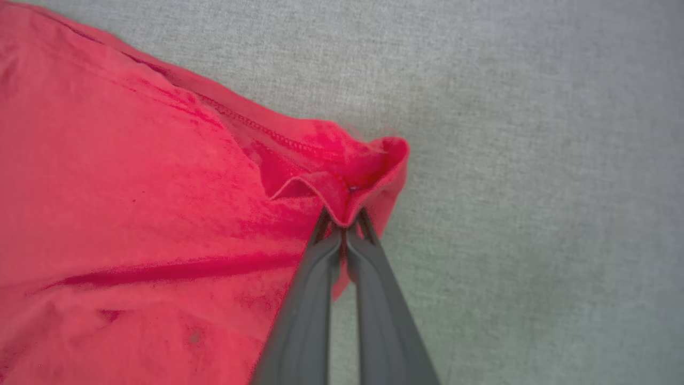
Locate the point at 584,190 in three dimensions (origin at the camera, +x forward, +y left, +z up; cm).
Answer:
(12.8, -12.2, 0.0)

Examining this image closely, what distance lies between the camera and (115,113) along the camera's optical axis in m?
0.136

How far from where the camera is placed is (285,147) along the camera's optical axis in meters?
0.132

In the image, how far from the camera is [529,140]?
0.130m

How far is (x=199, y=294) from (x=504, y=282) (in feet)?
0.489

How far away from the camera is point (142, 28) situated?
0.144 meters

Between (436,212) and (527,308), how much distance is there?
65mm

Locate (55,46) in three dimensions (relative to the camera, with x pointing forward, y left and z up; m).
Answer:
(0.140, 0.164, 0.083)

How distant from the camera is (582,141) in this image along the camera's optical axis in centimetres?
13.0

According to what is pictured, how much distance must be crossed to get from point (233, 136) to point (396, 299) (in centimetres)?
10.6

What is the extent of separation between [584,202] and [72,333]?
0.890ft

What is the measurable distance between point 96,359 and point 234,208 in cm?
10.7

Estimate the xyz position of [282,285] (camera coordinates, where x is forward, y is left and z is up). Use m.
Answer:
(0.126, 0.028, -0.046)

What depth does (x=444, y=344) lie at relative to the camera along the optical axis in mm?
126

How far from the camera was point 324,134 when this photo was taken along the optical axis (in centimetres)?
13.0

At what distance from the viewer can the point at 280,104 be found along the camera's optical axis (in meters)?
0.136

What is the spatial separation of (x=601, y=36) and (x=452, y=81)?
0.091 metres

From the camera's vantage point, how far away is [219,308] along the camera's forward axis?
126 millimetres
